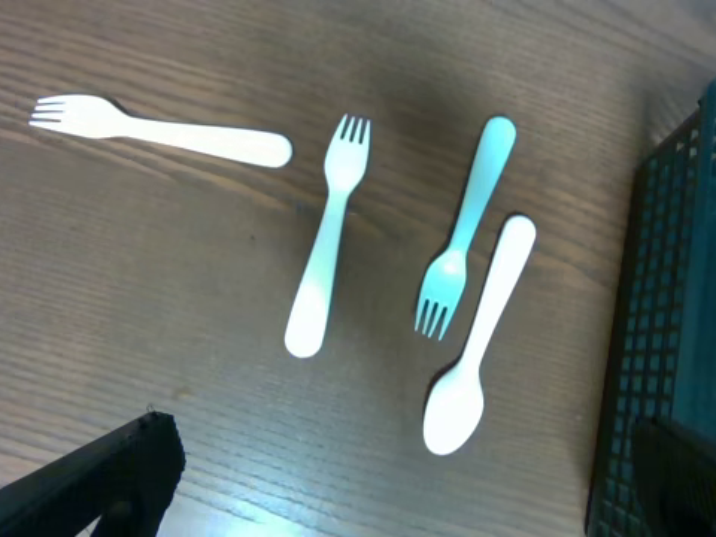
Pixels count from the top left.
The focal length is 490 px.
Shifting my gaze from the white fork seen at (x=87, y=117) to the white spoon seen at (x=454, y=402) in this shot, do my eyes move left or right?
(A) left
(B) right

(B)

If the arm carries something sideways from the white fork seen at (x=87, y=117) to the pale fork seen at (x=348, y=151), which direction does it move across the picture, left or right?
(A) left
(B) right

(B)

Reading the scene left to right like a line of text, which comes first, the pale fork seen at (x=348, y=151) or the white utensil handle seen at (x=518, y=237)?
(A) the pale fork
(B) the white utensil handle

(A)

